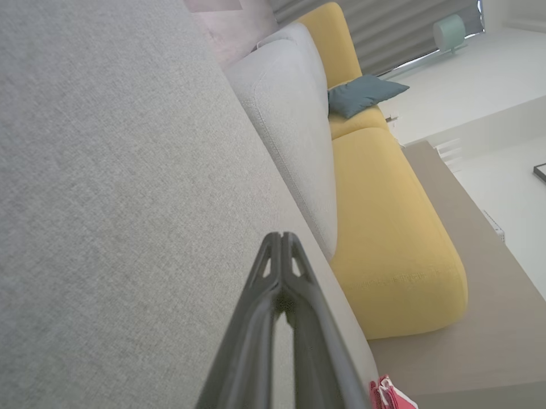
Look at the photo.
The distance from the camera to the garment near [388, 394] is 0.46 meters.
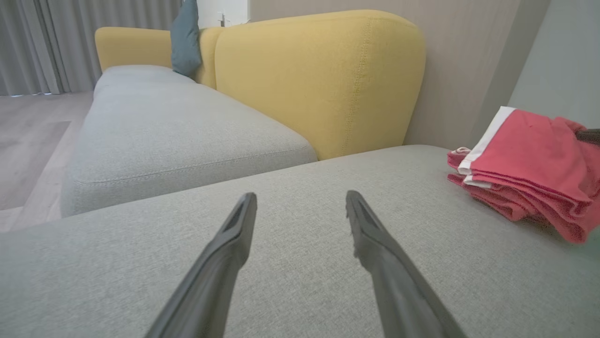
The distance from the camera to the garment near [530, 164] is 0.29 meters.
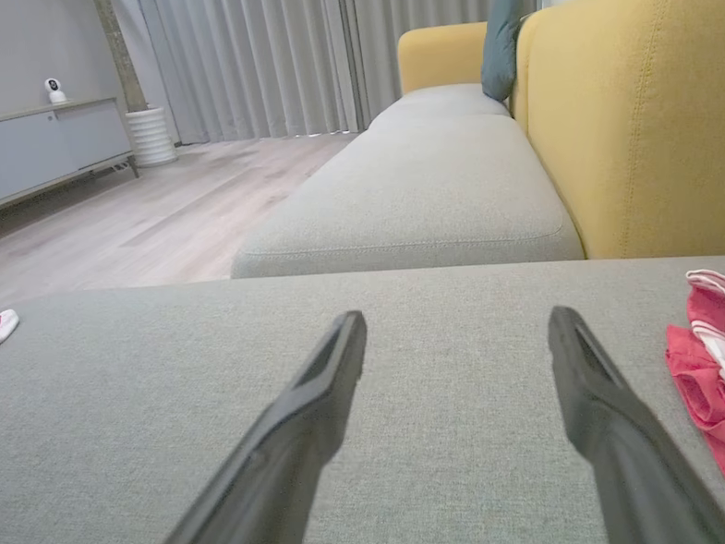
The distance from the camera to pixel [47, 406] is 0.39 meters.
